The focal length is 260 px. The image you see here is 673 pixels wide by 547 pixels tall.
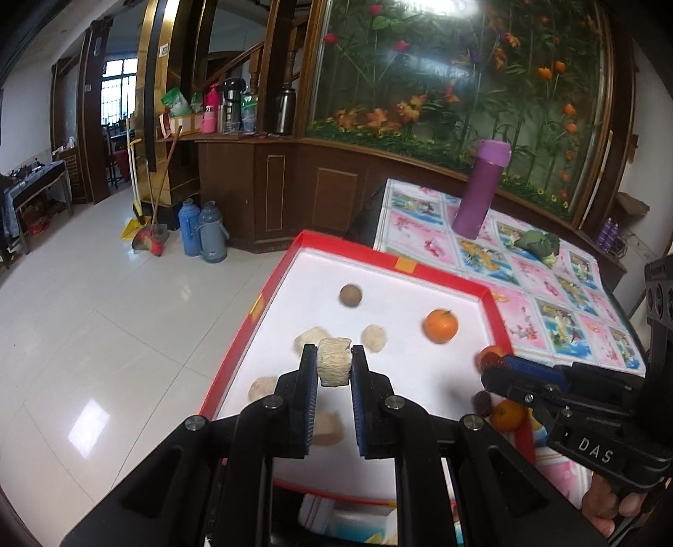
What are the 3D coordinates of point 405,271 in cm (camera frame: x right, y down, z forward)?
(9.0, -1.7, 31.8)

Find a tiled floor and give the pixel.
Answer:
(105, 316)

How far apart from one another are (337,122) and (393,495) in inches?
60.01

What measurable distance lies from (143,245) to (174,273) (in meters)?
0.478

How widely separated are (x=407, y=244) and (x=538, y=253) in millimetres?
394

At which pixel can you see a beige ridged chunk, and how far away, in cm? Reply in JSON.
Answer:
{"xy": [333, 367], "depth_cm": 11.1}

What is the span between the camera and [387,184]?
648 millimetres

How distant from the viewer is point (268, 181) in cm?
137.7

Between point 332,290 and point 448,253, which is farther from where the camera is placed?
point 448,253

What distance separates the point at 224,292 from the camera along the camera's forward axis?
1336mm

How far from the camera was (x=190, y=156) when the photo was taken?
5.218ft

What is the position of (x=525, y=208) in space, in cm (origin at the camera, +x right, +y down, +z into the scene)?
(109.1, -43.3, 113.7)

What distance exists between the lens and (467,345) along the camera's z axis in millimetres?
256

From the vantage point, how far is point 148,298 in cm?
119.3

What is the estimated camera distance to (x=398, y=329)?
0.840 ft

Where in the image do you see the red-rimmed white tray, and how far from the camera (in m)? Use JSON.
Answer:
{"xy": [269, 295], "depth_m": 0.242}

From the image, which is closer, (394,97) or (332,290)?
(332,290)

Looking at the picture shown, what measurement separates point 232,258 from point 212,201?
0.397 meters

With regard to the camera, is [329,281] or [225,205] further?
[225,205]

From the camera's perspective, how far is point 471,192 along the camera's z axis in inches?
17.63
